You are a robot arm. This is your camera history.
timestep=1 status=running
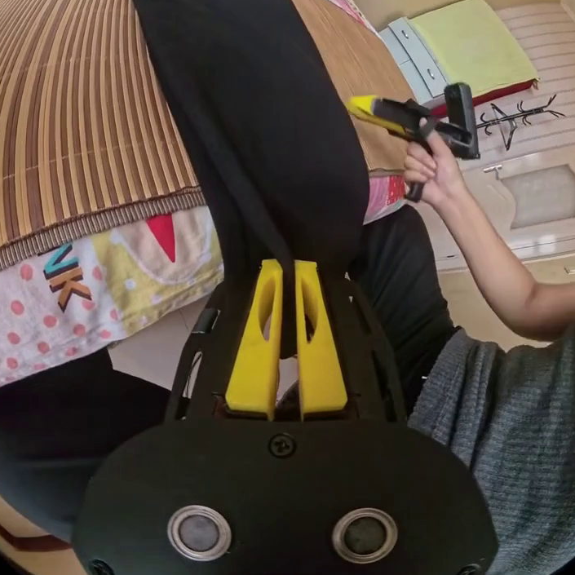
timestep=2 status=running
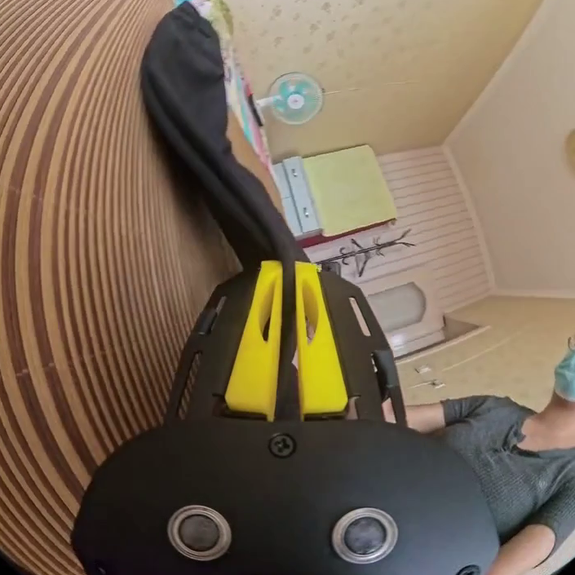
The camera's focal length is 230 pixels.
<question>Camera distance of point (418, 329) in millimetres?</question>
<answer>It's 2492 mm away.</answer>
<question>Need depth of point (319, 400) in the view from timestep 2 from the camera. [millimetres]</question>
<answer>I'd say 66 mm.</answer>
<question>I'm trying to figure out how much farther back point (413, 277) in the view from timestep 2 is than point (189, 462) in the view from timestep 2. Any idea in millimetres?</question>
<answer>by 2427 mm</answer>
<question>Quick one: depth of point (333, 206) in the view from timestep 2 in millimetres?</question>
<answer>Depth: 2206 mm.</answer>
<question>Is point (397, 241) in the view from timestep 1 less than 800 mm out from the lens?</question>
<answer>yes</answer>
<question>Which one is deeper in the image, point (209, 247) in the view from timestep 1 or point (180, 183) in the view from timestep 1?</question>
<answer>Farther: point (209, 247) in the view from timestep 1</answer>
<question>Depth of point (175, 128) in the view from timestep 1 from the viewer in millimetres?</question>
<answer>That's 137 mm.</answer>
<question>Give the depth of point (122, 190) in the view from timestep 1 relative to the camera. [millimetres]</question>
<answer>It's roughly 116 mm from the lens.</answer>
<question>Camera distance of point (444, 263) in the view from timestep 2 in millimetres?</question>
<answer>The camera is 2432 mm from point (444, 263) in the view from timestep 2.</answer>
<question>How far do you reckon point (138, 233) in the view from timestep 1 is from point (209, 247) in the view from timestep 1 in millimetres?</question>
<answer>I get 54 mm.</answer>
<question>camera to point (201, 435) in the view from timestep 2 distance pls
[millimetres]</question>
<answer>I'd say 50 mm.</answer>
